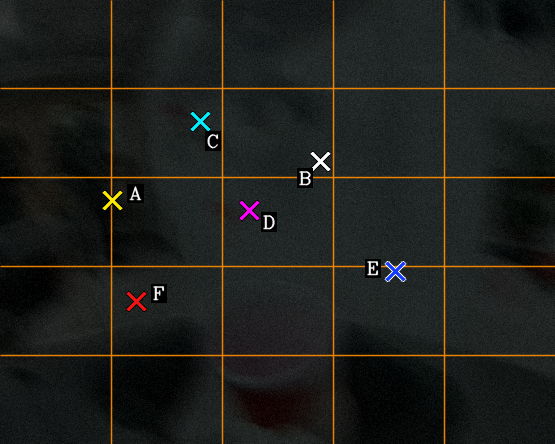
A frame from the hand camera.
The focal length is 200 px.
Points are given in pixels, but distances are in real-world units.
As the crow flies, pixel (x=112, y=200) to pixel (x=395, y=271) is 282.5 centimetres.
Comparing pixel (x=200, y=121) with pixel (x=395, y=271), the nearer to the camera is pixel (x=395, y=271).
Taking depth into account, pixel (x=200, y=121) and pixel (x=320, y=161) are 16.5 centimetres apart.
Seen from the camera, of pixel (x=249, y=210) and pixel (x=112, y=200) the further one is pixel (x=112, y=200).
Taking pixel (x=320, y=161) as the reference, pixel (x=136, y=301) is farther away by 95.5 centimetres.
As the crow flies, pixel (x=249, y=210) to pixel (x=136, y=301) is 135.8 centimetres.
